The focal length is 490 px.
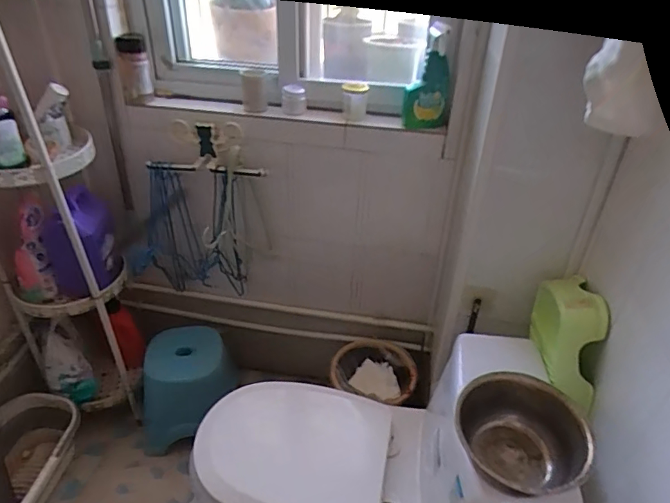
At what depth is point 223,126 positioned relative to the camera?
1.22 metres

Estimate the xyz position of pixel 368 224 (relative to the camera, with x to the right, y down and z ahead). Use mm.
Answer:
(98, -79, 1412)

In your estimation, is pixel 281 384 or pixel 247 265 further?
pixel 247 265

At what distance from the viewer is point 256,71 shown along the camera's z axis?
1278mm

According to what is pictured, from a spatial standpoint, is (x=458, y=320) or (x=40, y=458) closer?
(x=458, y=320)

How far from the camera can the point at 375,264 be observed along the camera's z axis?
1.44 meters

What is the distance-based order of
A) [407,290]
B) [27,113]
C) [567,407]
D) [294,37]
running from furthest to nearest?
[407,290] → [294,37] → [27,113] → [567,407]

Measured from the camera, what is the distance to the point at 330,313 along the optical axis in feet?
5.16

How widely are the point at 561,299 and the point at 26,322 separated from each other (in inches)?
55.88

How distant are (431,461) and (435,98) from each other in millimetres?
804

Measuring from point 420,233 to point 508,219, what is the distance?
13.46 inches

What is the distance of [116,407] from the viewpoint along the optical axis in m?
1.56

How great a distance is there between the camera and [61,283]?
1.34 m

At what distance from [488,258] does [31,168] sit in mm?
1066

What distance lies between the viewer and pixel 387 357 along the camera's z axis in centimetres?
149.9

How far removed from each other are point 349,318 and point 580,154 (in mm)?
850

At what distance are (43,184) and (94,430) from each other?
0.82 metres

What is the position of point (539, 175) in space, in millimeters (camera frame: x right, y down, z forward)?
(408, -150, 971)

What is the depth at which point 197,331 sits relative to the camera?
4.782ft

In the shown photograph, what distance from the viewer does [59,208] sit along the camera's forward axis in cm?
119.4

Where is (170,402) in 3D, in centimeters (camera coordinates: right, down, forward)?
(-49.6, 45.5, 146.6)

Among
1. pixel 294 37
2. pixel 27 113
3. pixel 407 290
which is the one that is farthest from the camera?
pixel 407 290

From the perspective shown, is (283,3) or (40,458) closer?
(283,3)
